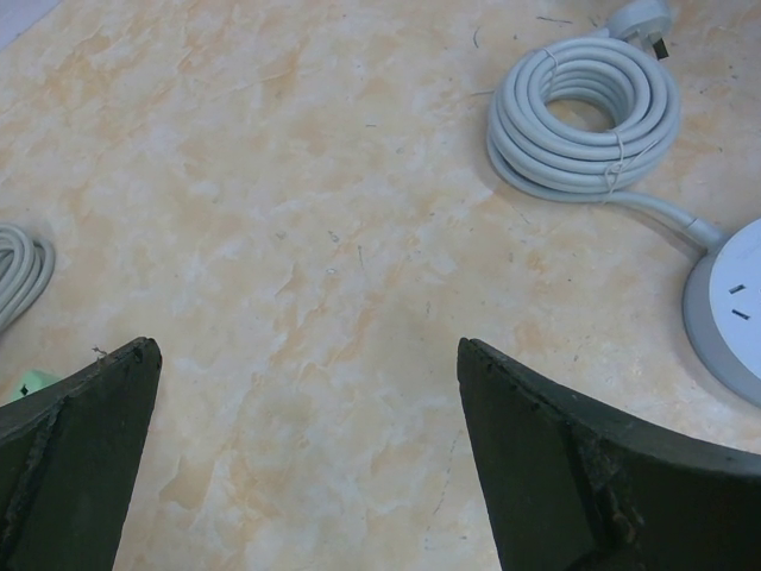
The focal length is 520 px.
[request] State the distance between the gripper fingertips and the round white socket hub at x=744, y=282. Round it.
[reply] 25 centimetres
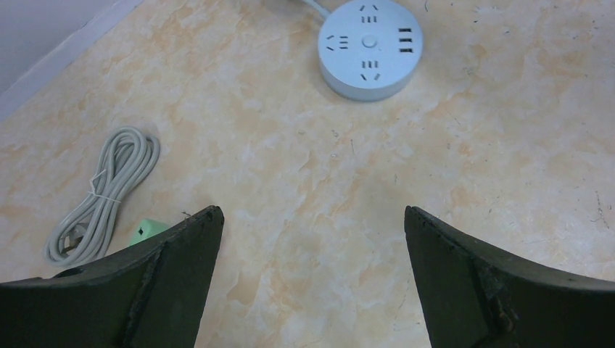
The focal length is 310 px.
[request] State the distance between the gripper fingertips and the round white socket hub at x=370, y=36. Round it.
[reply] 25 centimetres
